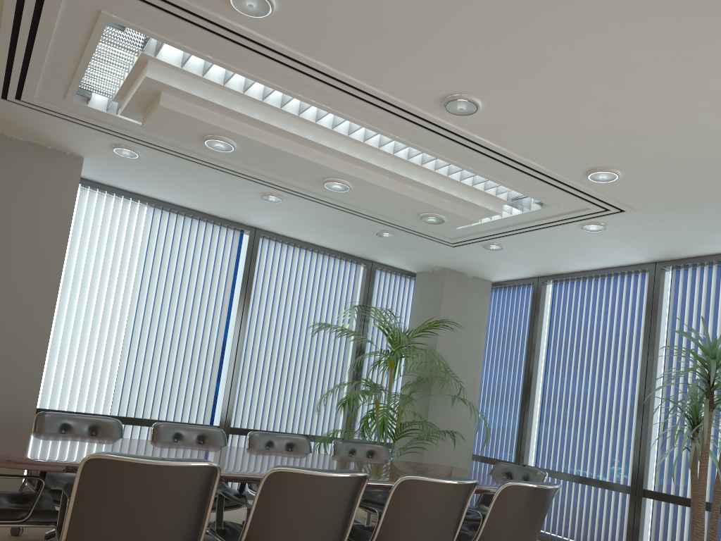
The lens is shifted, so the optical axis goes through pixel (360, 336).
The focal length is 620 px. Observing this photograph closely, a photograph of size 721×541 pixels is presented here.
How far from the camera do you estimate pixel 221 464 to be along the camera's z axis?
377 centimetres

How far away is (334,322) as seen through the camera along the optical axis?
7.73m

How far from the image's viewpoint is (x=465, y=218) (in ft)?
16.9

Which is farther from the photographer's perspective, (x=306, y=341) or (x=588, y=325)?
(x=306, y=341)

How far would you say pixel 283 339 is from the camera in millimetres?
7335

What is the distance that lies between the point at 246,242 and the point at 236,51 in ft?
12.3

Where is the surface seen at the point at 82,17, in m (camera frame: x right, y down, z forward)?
(-1.47, -1.69, 3.29)

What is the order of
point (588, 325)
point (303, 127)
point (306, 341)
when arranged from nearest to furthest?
point (303, 127)
point (588, 325)
point (306, 341)

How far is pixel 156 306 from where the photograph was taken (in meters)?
6.54

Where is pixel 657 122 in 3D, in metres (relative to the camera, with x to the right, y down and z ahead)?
(1.70, -1.23, 3.56)

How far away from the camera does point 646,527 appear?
6.01m

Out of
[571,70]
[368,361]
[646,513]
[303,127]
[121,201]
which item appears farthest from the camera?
[368,361]

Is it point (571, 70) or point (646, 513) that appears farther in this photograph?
point (646, 513)

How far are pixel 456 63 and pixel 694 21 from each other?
1.10 m

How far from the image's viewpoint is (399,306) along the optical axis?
27.1 feet

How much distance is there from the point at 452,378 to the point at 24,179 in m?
4.77

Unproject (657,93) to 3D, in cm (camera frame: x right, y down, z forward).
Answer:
(156, -128, 326)

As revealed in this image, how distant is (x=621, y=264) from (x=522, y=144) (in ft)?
9.97

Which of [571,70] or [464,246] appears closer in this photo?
[571,70]

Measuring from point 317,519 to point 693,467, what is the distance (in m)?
3.33

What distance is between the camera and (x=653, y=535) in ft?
19.5

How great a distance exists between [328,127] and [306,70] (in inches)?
29.4

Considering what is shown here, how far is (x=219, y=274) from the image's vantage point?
22.9 feet
